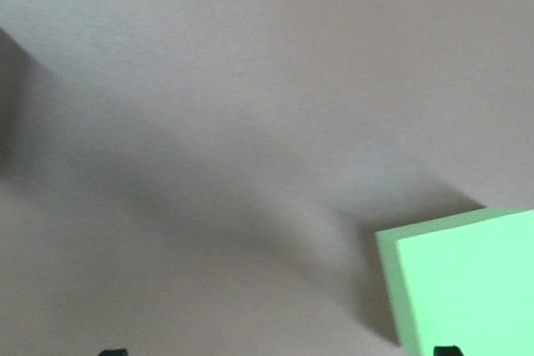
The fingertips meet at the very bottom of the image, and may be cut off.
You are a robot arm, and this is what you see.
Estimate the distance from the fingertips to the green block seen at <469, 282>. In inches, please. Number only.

3.3

